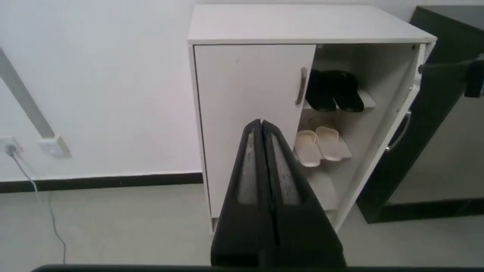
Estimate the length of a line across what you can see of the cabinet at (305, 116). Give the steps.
Real span ≈ 51.4 cm
Edge pixels: (197, 114), (401, 118)
Span in pixels = sqrt((401 - 197)^2 + (118 - 114)^2) = 204 px
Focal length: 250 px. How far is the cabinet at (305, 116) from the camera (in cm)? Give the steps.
Distance from the camera = focal length * real span / span in pixels = 250 * 51.4 / 204 = 63.0 cm
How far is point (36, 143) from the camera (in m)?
0.986
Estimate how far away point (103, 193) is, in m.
1.161
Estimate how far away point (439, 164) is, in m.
0.870
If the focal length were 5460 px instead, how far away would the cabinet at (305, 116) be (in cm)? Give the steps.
Distance from the camera = focal length * real span / span in pixels = 5460 * 51.4 / 204 = 1375.7 cm
